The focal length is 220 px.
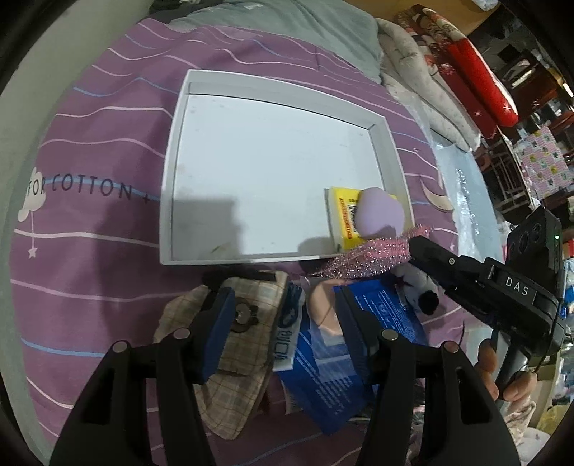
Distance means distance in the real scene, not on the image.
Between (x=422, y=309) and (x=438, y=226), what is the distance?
6.31 inches

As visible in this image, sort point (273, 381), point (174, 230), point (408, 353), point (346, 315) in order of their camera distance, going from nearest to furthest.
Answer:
point (408, 353) < point (346, 315) < point (273, 381) < point (174, 230)

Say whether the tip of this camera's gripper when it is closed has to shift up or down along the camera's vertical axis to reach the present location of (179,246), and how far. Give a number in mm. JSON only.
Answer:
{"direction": "up", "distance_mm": 27}

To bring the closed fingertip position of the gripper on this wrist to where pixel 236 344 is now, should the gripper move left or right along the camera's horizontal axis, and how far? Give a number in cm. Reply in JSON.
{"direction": "left", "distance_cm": 2.8}

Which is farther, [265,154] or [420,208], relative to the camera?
[420,208]

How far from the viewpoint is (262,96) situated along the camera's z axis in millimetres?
219

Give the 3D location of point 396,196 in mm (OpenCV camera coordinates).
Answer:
(142, -51, 252)

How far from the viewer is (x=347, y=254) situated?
176 mm

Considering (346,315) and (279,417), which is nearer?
(346,315)

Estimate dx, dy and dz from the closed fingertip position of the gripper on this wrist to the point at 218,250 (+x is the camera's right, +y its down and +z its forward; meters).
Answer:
(-0.055, -0.023, 0.050)

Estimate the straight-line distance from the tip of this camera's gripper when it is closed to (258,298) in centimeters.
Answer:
1.8

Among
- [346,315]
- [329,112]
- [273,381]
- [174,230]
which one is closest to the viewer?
[346,315]

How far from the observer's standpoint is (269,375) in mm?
119

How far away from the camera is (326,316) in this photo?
0.15m

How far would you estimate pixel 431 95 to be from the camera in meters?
0.48

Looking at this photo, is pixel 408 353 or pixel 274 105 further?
pixel 274 105

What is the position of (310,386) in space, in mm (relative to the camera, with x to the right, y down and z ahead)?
(18, 100, 122)

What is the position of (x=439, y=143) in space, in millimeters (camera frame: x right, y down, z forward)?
(588, -353, 627)

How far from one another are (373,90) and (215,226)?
13.93 inches

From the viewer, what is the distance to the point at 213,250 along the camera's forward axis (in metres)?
0.18

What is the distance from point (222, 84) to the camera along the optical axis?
0.632 ft

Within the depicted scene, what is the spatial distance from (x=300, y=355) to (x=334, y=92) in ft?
1.03

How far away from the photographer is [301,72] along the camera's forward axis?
0.808 feet

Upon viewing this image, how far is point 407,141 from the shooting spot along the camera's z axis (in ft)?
0.95

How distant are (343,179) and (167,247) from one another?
201 mm

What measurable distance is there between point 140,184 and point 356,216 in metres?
0.20

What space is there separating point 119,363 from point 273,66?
33.3cm
